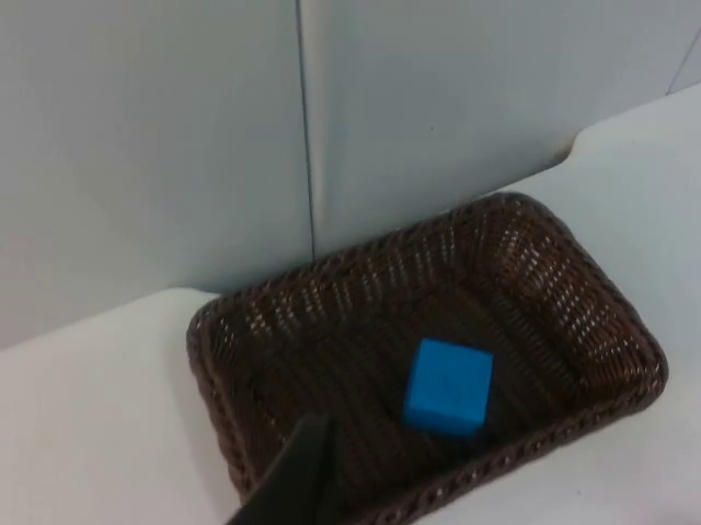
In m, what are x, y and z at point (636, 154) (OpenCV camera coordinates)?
(0.269, -0.116, 0.649)

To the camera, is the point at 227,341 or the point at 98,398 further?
the point at 98,398

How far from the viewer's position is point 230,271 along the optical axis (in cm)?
57.7

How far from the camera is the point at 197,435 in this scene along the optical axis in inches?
19.25

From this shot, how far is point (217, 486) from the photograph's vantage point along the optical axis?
1.542ft

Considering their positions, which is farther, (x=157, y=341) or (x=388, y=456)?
(x=157, y=341)

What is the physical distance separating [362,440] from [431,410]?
0.214ft

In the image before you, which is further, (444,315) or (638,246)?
(638,246)

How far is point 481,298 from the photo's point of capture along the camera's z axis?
54.0 cm

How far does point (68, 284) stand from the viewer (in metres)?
0.496

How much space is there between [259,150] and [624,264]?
1.068ft

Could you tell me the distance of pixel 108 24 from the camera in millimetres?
356

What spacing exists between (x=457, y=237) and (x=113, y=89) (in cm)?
26.9

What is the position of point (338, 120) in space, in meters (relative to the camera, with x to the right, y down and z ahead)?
(-0.012, -0.113, 0.494)

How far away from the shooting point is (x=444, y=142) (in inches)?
22.67

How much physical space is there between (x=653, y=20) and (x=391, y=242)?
1.009 feet

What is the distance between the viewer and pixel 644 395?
44.1 centimetres

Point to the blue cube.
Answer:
(446, 385)
